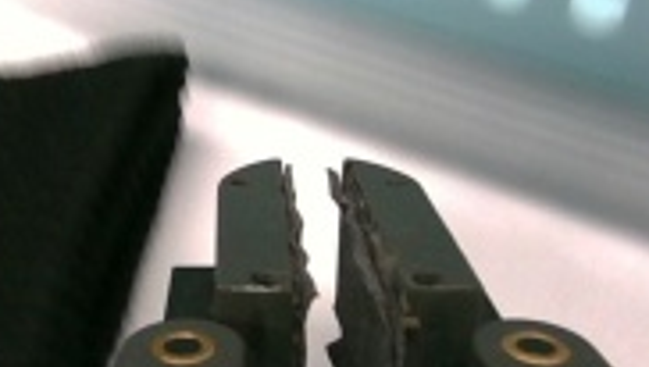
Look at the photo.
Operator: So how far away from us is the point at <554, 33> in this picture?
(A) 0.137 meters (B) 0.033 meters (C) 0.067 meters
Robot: A
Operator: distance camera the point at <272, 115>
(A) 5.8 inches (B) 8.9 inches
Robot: A
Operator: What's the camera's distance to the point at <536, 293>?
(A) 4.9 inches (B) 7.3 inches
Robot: A
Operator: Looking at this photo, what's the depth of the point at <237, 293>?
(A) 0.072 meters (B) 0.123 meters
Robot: A
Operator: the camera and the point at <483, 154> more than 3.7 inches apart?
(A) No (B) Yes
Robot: B
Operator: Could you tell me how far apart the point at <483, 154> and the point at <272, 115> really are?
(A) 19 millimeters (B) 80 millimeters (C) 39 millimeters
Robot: C
